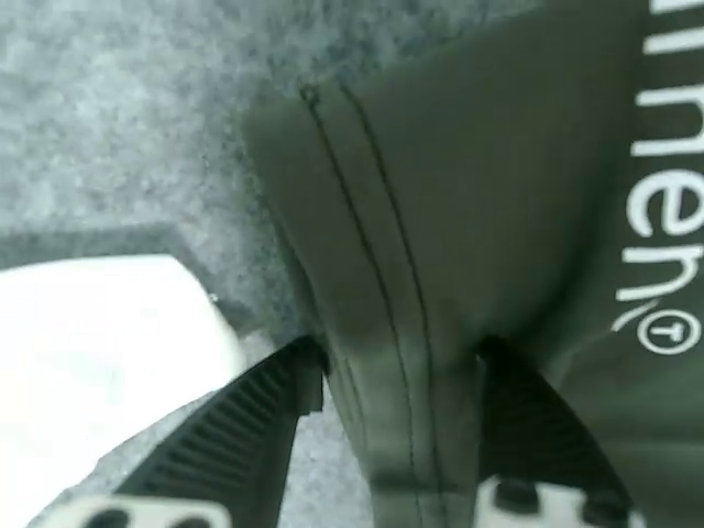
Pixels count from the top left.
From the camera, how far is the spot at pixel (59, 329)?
~10.6 centimetres.

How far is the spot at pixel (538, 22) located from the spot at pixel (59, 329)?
~10.9 centimetres.

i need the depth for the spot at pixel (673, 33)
~7.8 centimetres.

